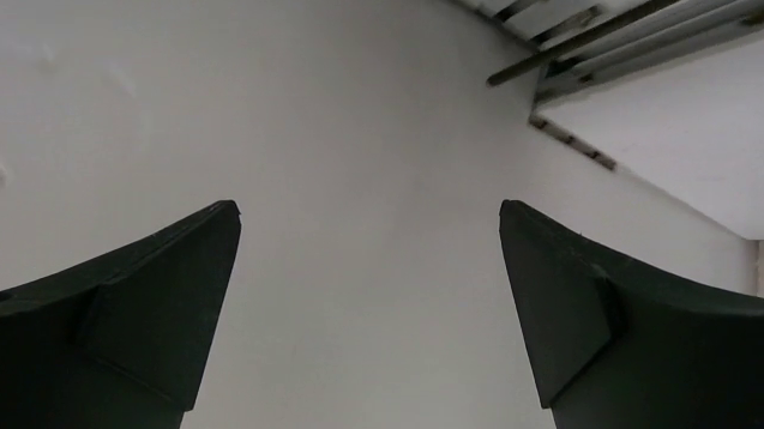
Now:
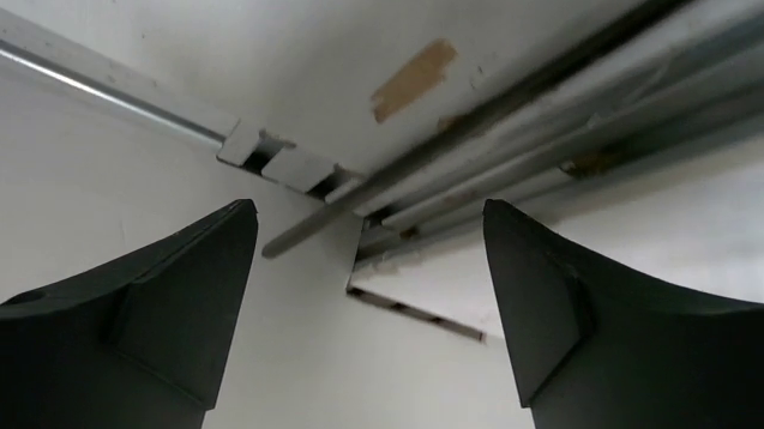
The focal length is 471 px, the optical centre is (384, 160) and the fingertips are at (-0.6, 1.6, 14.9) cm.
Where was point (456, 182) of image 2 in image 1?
[652, 32]
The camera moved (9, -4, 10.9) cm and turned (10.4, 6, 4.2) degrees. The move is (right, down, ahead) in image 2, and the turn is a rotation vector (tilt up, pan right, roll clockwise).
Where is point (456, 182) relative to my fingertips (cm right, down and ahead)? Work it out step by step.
In image 1: (652, 32)
Lens distortion: small
Corrected for the turn = (652, 32) rotated by (-10.4, -6, -4.2) degrees = (576, 109)
Parallax in x = 576 - 456 = 120 px
Pixels from centre = 576 - 384 = 192 px
Depth = (focal length · move right - pixels from centre · move ahead) / parallax = (471 · 9 - 192 · 10.9) / 120 = (4239 - 2092.8) / 120 = 2146.2 / 120 = 17.9 cm
Right of the camera = (x - centre x) · depth / focal length = (456 - 384) · 17.9 / 471 = 2.7 cm
Down from the camera = (y - centre y) · depth / focal length = (182 - 160) · 17.9 / 471 = 0.8 cm
From the fingertips = (right, down, depth) - fingertips = (2.7, 0.8, 17.9) - (-0.6, 1.6, 14.9) = (3.3, -0.8, 3.0) cm
Would closing now pinch that exact spot? no
